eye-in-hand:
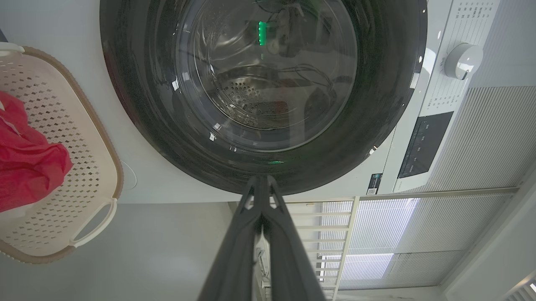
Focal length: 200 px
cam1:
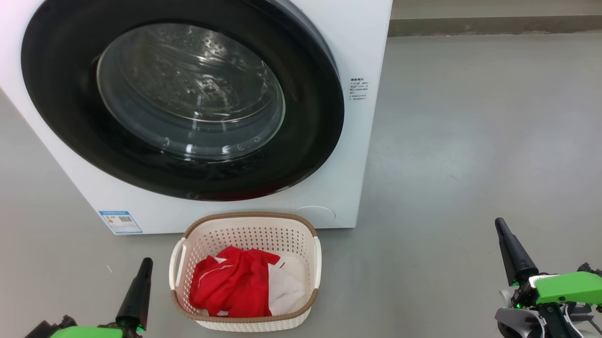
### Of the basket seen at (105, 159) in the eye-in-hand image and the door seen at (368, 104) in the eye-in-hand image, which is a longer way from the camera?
the basket

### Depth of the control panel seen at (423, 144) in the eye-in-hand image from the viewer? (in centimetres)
~42.6 centimetres

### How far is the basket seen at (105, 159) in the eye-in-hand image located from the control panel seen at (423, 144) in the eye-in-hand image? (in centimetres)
~68.0 centimetres

